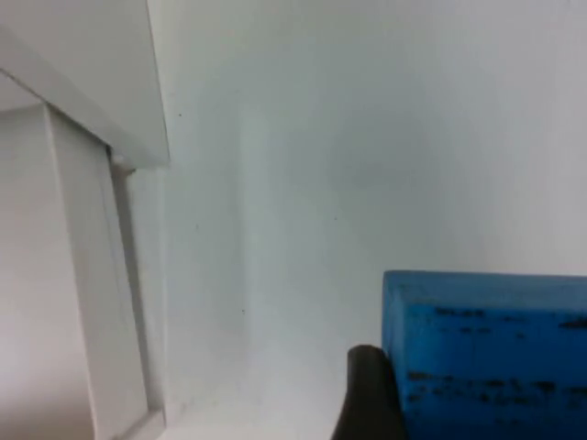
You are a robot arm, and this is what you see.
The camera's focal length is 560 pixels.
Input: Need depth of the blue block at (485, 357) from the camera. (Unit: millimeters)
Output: 93
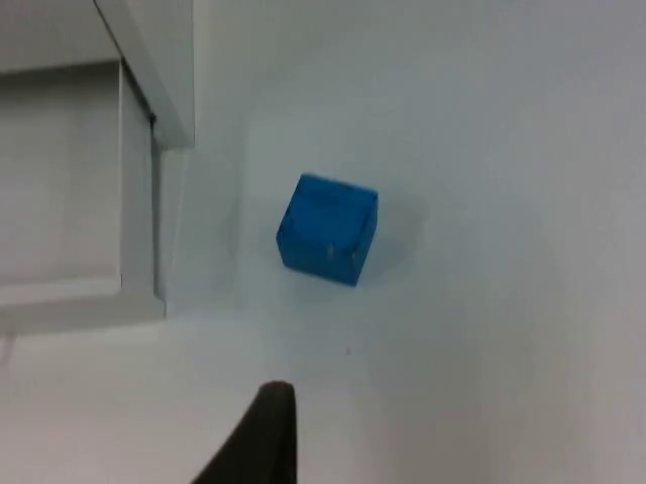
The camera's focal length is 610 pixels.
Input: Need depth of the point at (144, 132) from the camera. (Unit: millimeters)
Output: 424
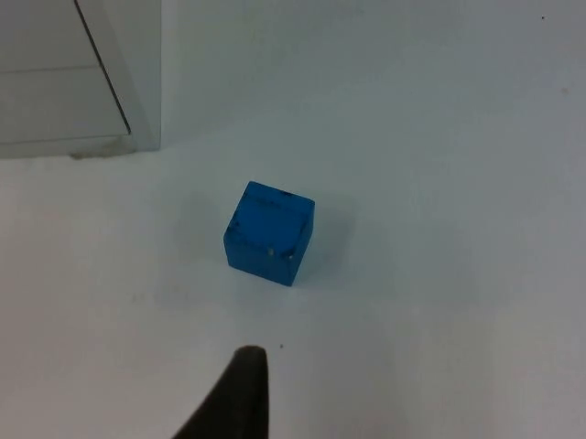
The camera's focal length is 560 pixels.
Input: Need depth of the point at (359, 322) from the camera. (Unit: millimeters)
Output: 399
